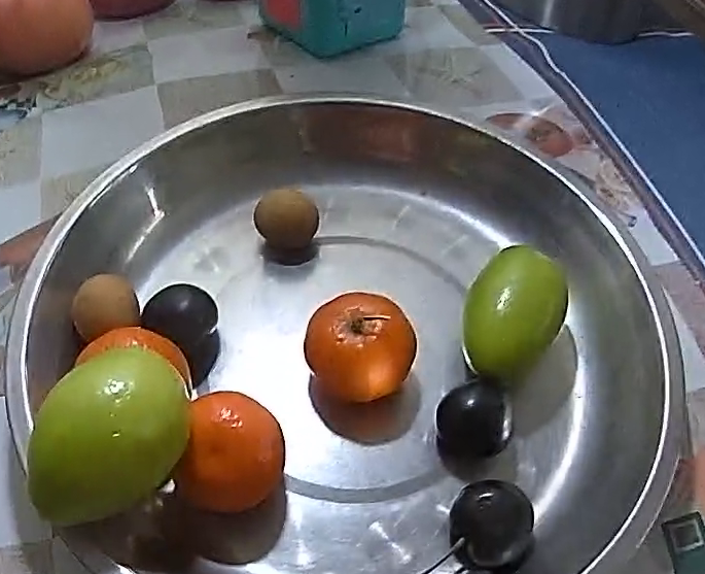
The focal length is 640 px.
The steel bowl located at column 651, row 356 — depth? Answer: I'd estimate 209 millimetres.
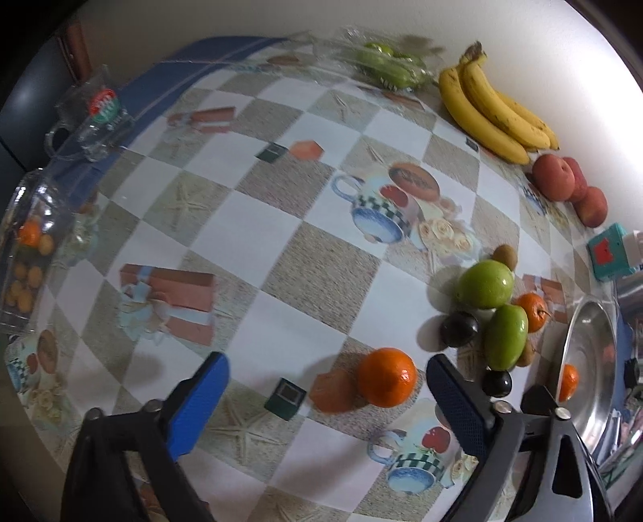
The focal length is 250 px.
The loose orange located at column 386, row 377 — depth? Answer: I'd estimate 127 millimetres.
